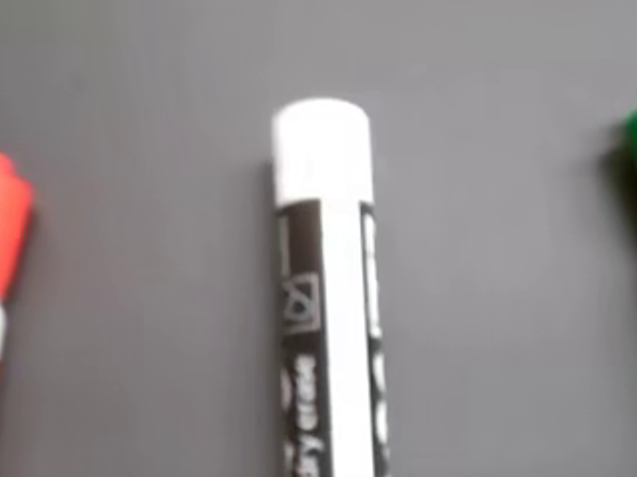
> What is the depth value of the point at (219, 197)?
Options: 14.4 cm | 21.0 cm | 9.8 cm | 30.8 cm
14.4 cm
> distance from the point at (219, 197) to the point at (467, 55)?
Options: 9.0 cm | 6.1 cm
6.1 cm
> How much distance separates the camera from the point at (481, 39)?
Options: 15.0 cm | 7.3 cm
15.0 cm
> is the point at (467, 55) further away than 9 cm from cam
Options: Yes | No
Yes
